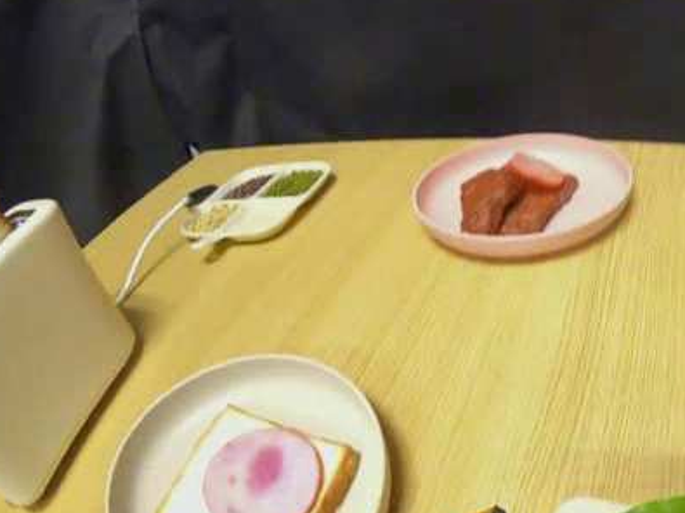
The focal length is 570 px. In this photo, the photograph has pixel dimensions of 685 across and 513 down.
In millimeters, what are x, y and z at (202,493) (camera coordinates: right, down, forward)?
(-103, 149, 314)

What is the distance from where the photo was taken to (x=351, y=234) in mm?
579

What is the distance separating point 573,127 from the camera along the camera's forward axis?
0.700 m

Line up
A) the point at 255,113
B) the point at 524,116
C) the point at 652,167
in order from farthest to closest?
1. the point at 255,113
2. the point at 524,116
3. the point at 652,167

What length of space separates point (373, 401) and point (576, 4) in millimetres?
565

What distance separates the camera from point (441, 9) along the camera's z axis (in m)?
0.721

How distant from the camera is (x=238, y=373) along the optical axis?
1.305ft

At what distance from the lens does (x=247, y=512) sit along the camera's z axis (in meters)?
0.291

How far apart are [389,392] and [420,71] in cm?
59.7

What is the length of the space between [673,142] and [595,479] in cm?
55.2

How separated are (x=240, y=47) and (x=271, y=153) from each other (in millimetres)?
343

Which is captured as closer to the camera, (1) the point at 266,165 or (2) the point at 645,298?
(2) the point at 645,298

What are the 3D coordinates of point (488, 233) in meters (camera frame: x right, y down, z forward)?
(0.122, -0.022, 0.468)

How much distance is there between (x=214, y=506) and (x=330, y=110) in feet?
2.670

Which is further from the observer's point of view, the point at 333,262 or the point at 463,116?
the point at 463,116

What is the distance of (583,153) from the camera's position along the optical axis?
54.9 cm

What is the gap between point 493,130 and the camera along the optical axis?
78.5 centimetres

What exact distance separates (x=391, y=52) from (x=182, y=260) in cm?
45.1

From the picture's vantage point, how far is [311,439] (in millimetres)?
326

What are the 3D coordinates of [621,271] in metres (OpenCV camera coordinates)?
(0.214, 0.013, 0.400)

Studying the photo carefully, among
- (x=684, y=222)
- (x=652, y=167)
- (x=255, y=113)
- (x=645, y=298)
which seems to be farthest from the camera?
(x=255, y=113)

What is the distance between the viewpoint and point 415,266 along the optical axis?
49.6 cm

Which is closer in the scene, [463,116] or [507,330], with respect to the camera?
[507,330]
